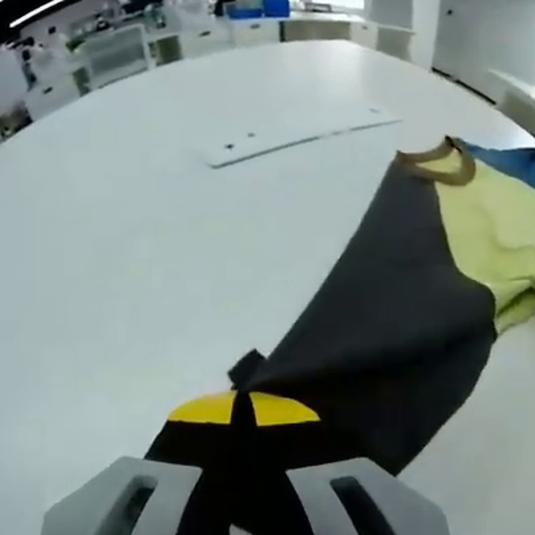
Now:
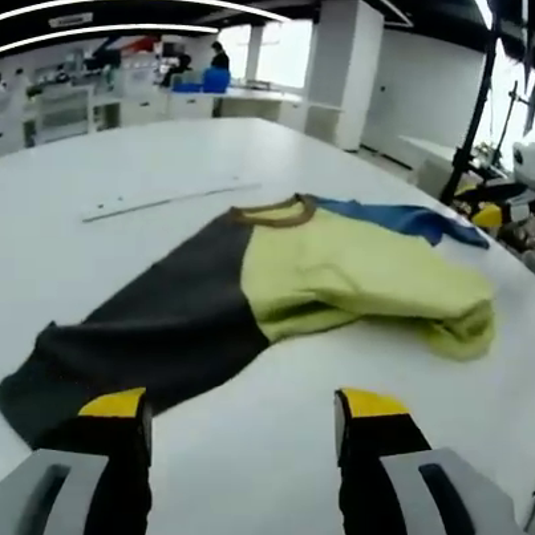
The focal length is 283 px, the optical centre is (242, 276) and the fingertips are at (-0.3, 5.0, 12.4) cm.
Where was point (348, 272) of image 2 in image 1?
out of view
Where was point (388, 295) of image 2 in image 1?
out of view
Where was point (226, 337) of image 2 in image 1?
[467, 340]
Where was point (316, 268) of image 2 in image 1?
[522, 249]
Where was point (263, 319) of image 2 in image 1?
[498, 313]
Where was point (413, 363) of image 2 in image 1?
out of view
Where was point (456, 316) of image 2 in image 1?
out of view
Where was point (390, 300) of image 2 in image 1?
out of view
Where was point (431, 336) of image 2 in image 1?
out of view
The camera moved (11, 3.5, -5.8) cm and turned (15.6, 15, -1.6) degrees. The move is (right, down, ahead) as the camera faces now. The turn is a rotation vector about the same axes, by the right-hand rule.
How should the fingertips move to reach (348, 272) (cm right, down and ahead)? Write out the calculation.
Same point in image 1: out of view, so can't triangulate
Estimated depth ≈ 23.9 cm
Right of the camera ≈ 9.4 cm
Down from the camera ≈ -0.3 cm
From the fingertips = (right, down, depth) - fingertips = (9.4, -0.3, 23.9) - (-0.3, 5.0, 12.4) = (9.7, -5.3, 11.5) cm
Between the fingers? no
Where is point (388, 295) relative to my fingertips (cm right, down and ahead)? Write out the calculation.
Same point in image 1: out of view, so can't triangulate
Estimated depth ≈ 21.7 cm
Right of the camera ≈ 12.4 cm
Down from the camera ≈ 1.6 cm
From the fingertips = (right, down, depth) - fingertips = (12.4, 1.6, 21.7) - (-0.3, 5.0, 12.4) = (12.7, -3.4, 9.3) cm
Between the fingers? no
